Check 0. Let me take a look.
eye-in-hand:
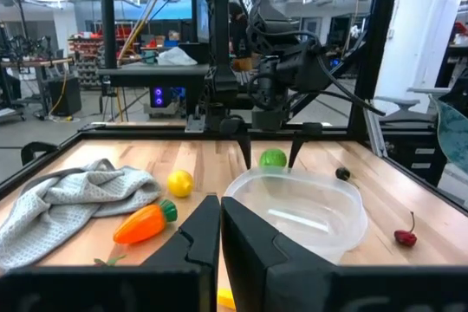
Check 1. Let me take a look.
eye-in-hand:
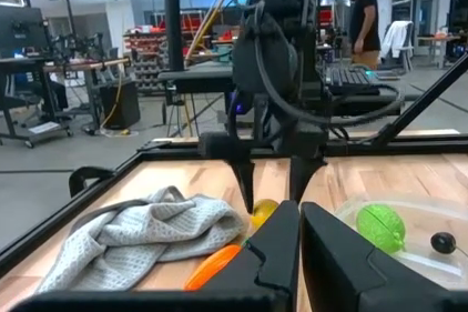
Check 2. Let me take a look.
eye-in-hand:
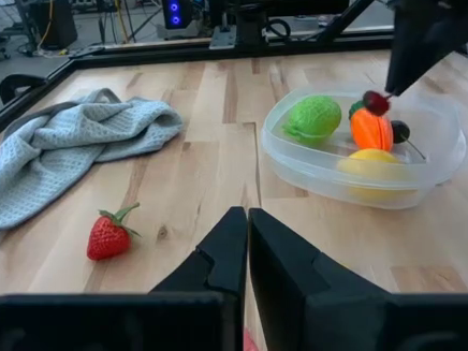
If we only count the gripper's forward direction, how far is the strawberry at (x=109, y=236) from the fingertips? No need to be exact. Around 139 mm.
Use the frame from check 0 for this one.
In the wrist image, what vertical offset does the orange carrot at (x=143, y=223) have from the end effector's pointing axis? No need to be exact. Down: 144 mm.
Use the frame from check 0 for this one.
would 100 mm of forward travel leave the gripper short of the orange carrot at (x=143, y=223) Yes.
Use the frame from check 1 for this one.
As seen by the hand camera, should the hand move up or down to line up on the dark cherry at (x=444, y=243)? Down.
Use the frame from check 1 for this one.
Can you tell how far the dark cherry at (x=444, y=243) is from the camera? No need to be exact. Around 393 mm.
